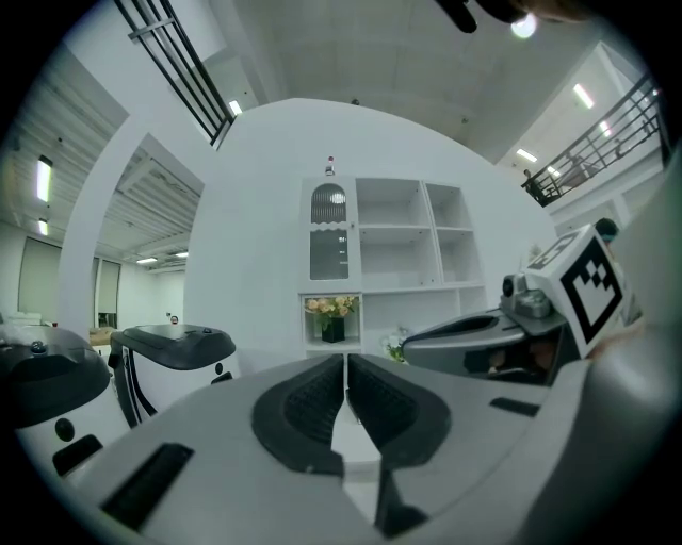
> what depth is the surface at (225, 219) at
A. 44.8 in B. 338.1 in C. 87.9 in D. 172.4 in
A
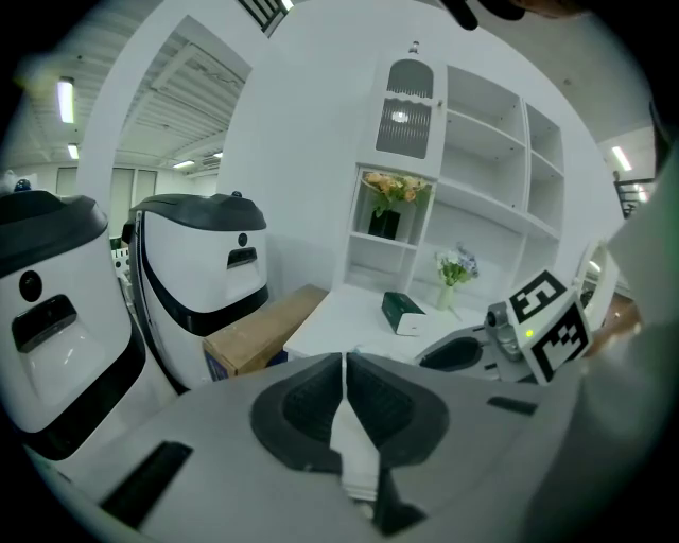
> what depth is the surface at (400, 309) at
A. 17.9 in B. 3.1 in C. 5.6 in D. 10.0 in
A
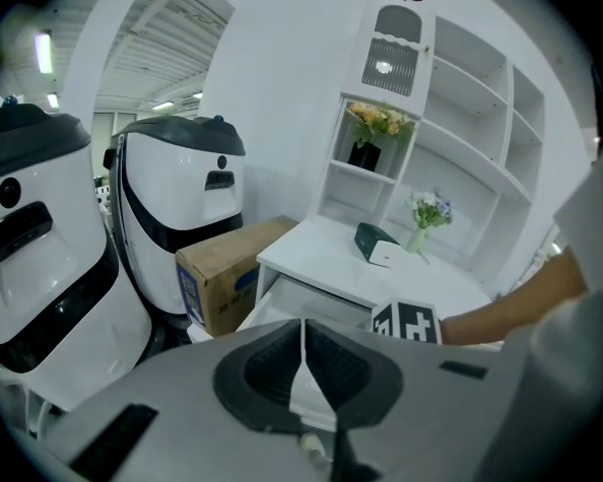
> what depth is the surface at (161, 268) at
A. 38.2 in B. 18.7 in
B
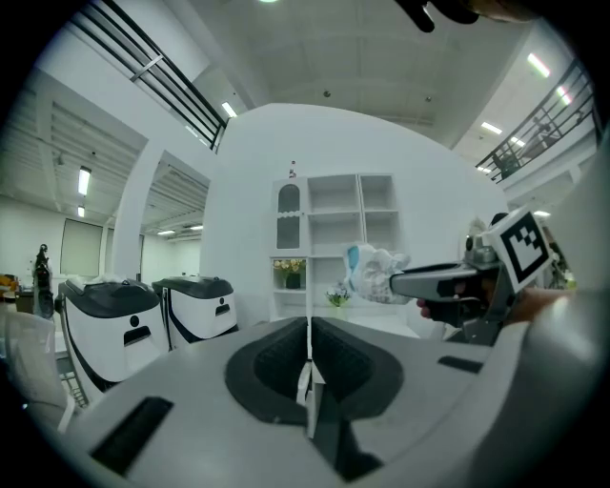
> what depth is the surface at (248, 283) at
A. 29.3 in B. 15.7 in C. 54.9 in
C
